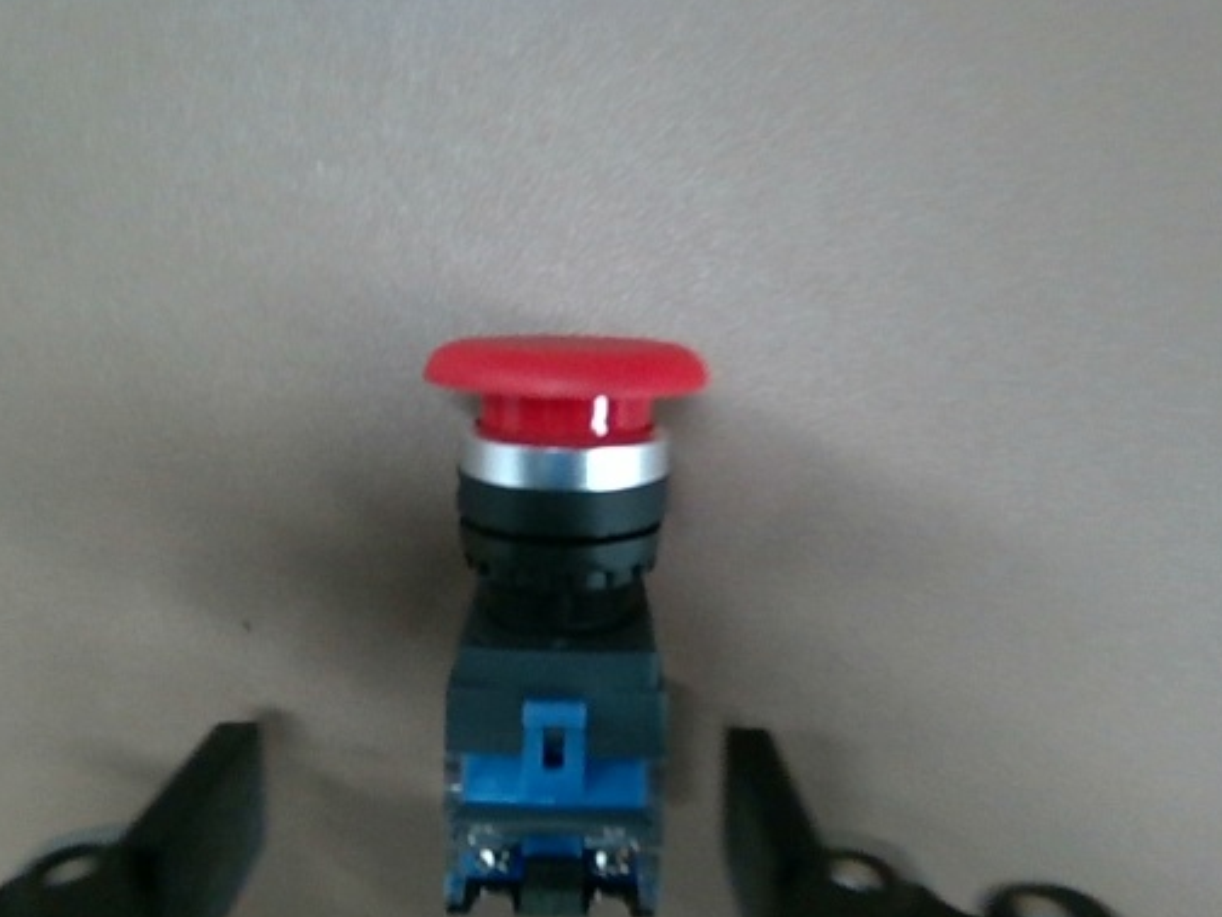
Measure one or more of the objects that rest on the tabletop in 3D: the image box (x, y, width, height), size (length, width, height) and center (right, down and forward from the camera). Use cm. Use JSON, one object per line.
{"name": "red push button switch", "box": [424, 335, 284, 114], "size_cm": [3.7, 1.4, 3.5], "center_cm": [-0.6, -1.0, 13.5]}

